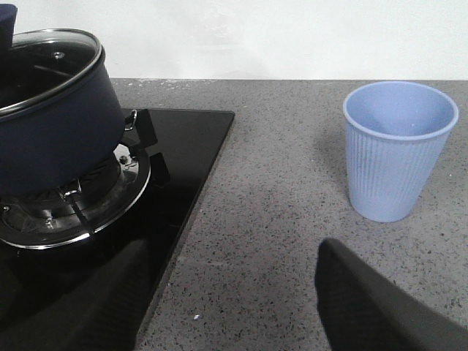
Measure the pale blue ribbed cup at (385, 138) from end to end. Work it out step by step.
Physical size ≈ 11.8 cm
Endpoints: (352, 205), (414, 83)
Apparent size = √((414 − 352)² + (205 − 83)²) = 137 px
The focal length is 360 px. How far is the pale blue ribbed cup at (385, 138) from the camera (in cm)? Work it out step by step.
Distance = focal length × physical size ÷ apparent size = 360 × 11.8 ÷ 137 = 31.0 cm
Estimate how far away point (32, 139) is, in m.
0.282
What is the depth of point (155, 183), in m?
0.401
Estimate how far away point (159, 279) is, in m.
0.313
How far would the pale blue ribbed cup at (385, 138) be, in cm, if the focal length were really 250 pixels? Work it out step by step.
Distance = focal length × physical size ÷ apparent size = 250 × 11.8 ÷ 137 = 21.5 cm
